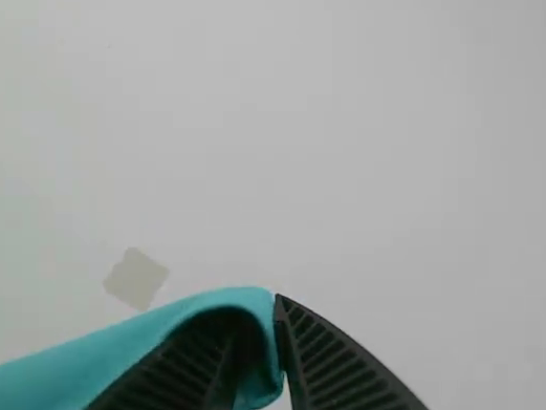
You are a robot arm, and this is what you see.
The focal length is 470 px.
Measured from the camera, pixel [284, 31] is 57.3 cm away.
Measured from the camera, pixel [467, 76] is 58.6 cm away.
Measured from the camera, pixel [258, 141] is 56.7 cm away.
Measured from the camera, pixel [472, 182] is 58.1 cm away.
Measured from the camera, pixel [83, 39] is 55.9 cm away.
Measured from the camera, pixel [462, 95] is 58.5 cm away.
